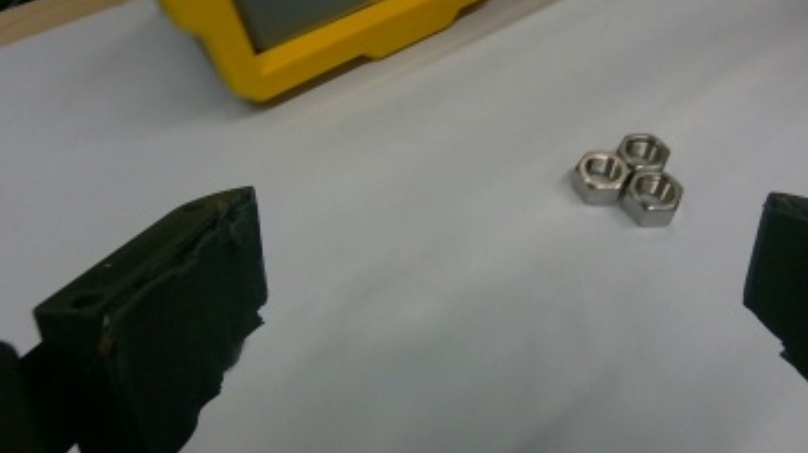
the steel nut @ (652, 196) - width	0.8 inches
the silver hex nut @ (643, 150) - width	0.9 inches
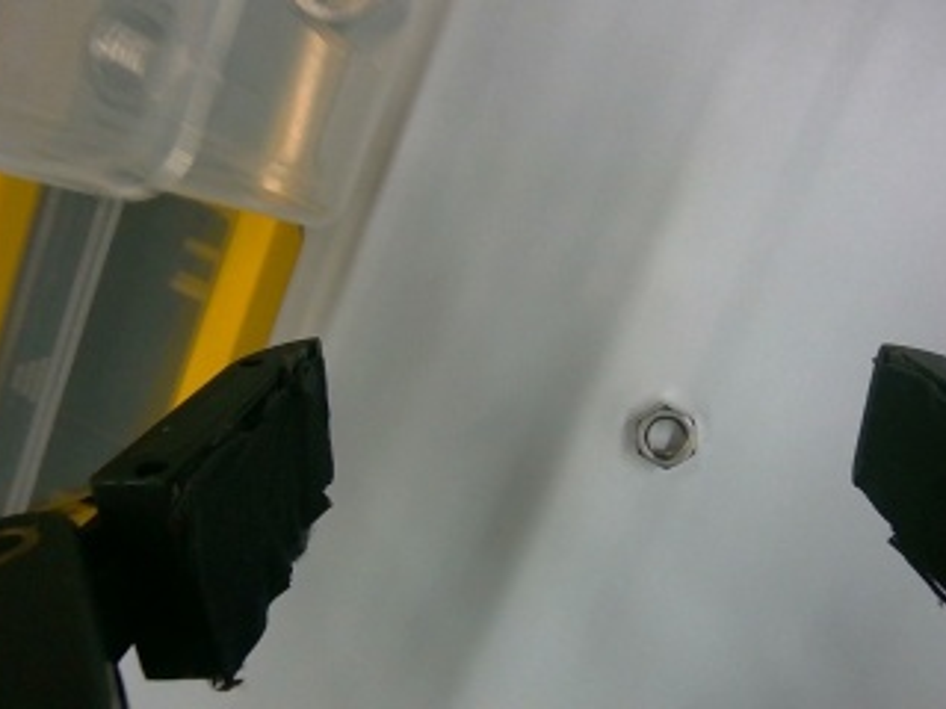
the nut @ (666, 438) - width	0.9 inches
